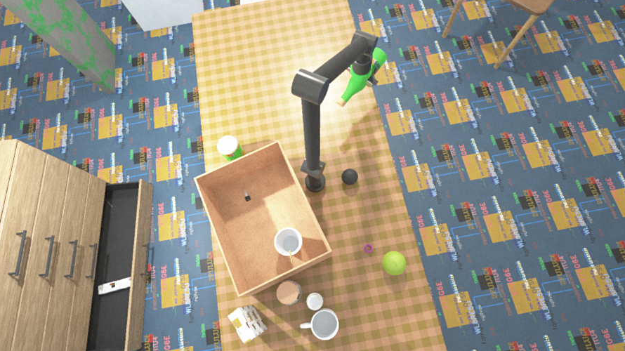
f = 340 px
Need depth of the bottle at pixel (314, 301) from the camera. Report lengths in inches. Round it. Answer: 39 inches.
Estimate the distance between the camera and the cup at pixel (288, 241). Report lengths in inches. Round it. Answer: 46 inches.
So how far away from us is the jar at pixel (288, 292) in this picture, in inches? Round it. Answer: 40 inches.
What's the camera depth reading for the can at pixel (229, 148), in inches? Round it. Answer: 47 inches.
